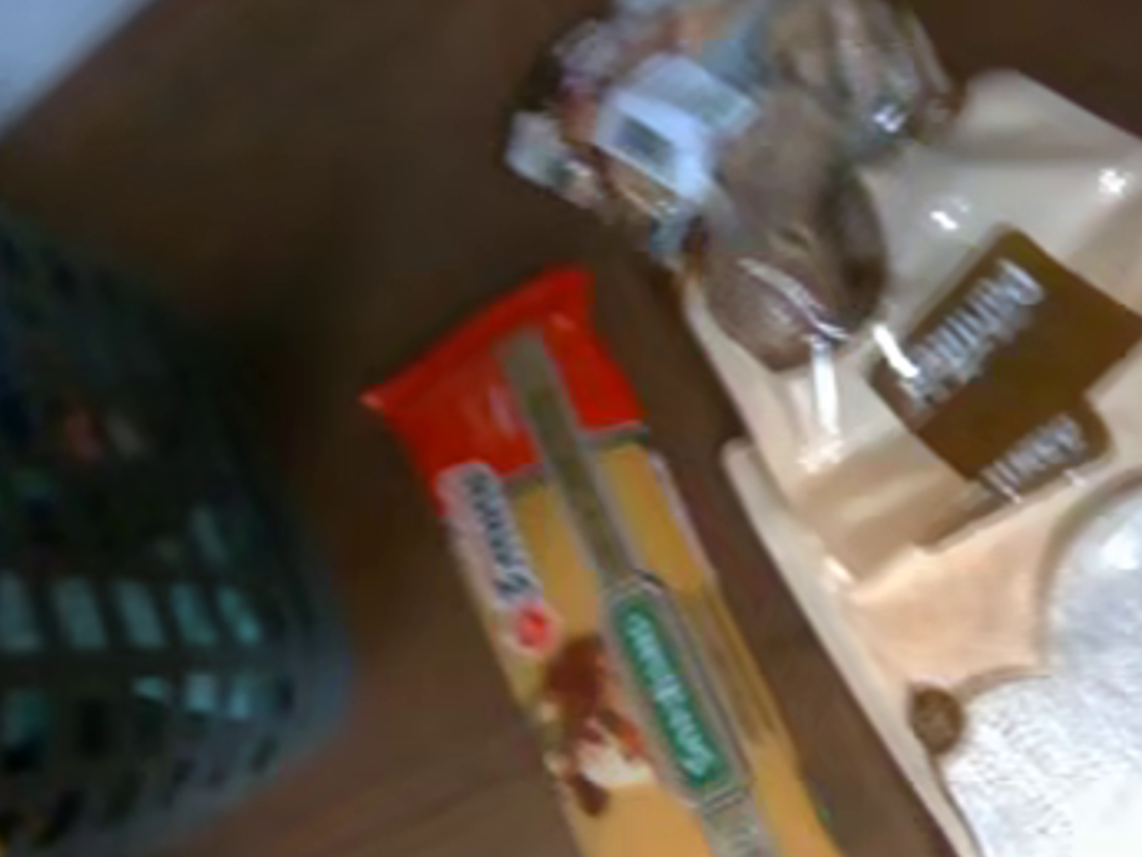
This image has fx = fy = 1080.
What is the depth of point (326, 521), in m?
0.45
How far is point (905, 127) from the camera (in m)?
0.35
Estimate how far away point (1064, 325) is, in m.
0.34
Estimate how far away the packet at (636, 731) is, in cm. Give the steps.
Real size ≈ 8.1 cm
Opposite edges: (546, 773), (757, 676)
Apparent size = √((757 - 546)² + (773 - 676)²) = 232 px
Distance from the camera = focal length × real size / apparent size = 1080 × 8.1 / 232 = 37.7 cm
